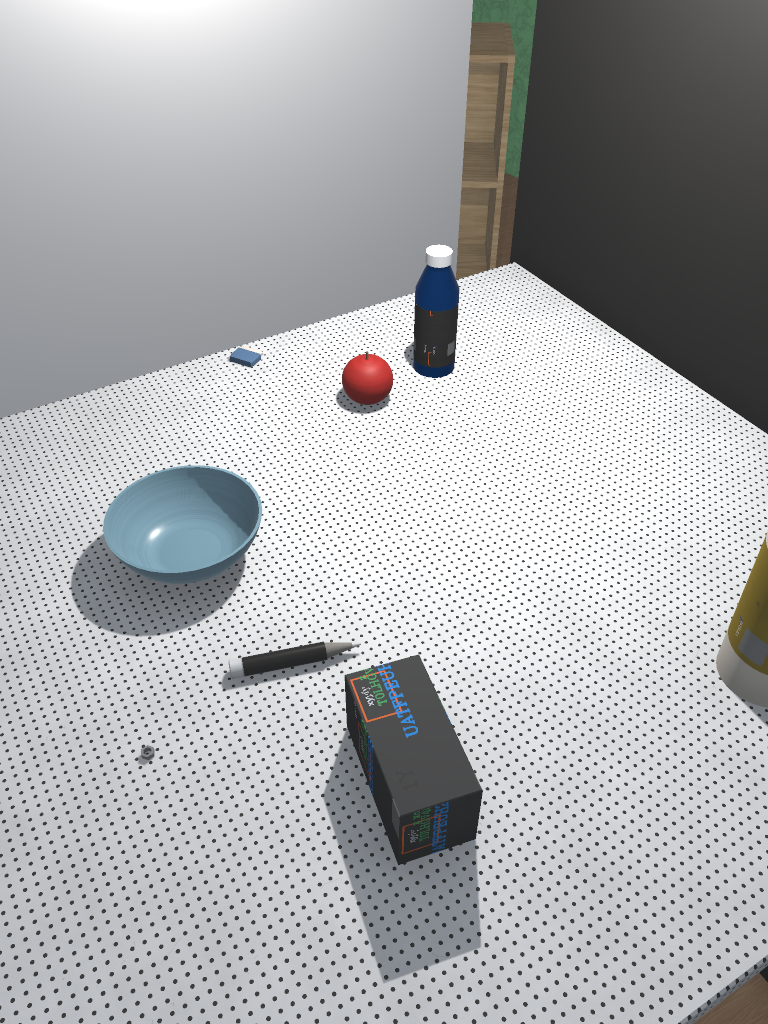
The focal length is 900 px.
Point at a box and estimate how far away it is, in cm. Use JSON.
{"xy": [412, 759], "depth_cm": 63.6}
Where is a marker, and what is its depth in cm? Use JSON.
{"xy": [286, 658], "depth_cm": 77.1}
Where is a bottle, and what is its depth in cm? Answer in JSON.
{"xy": [436, 315], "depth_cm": 104.5}
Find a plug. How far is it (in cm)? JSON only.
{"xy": [246, 356], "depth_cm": 112.3}
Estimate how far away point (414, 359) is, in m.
1.108
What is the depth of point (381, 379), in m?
1.028
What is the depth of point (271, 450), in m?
1.001
